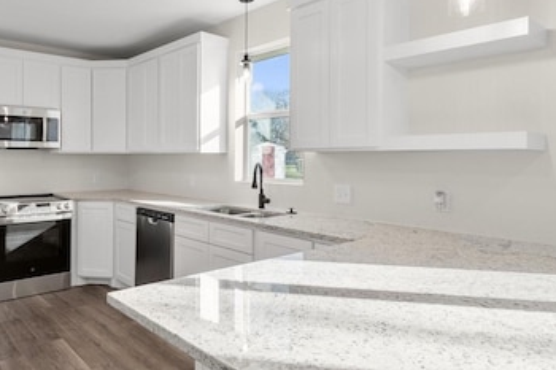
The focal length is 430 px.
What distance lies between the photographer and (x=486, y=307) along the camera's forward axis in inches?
50.4

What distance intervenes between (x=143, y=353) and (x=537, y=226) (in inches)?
93.2

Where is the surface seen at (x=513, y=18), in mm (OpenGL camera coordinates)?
(1161, 856, -2414)

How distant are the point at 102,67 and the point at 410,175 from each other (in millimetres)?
3392

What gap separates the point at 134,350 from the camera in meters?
2.85

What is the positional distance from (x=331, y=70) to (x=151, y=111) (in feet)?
7.00

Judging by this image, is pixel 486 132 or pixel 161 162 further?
pixel 161 162

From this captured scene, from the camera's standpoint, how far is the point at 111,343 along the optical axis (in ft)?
9.52

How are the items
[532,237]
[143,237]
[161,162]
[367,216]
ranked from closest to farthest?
[532,237], [367,216], [143,237], [161,162]

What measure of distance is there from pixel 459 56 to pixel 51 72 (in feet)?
12.1

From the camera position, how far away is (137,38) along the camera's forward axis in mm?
4271

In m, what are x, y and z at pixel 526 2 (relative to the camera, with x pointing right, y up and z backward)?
(1.20, 0.92, -2.37)

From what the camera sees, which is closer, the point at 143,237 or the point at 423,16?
the point at 423,16

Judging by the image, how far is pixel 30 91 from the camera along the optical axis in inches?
154

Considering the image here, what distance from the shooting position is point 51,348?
2743 mm

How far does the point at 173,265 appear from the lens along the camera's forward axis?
3422 mm

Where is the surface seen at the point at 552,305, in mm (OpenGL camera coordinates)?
(717, -322, -1345)

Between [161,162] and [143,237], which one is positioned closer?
[143,237]

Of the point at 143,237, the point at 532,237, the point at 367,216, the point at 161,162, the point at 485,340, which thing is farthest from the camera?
the point at 161,162

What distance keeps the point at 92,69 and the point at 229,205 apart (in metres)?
2.25

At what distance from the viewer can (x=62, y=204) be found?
3900 mm

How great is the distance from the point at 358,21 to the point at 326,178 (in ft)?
3.57

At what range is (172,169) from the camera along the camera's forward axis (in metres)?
4.53
